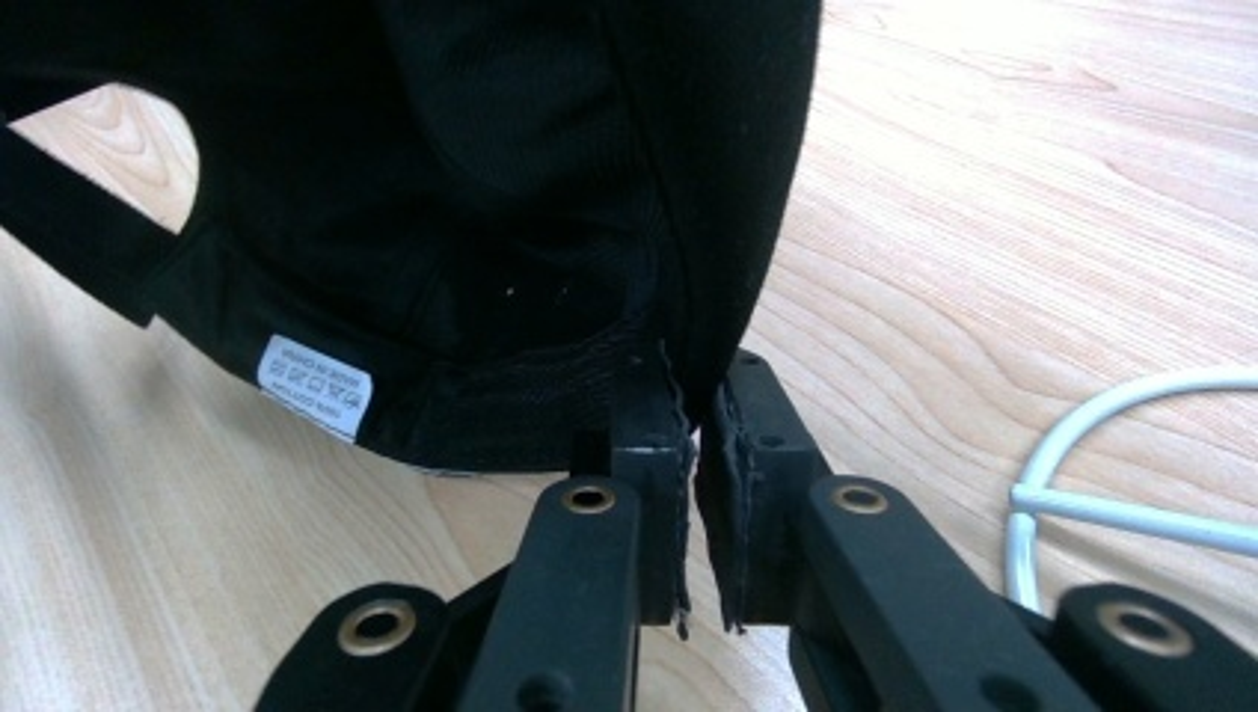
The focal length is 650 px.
How much jaw opening does the small white label at 313,387 require, in mm? Format: JSON
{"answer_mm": 16}
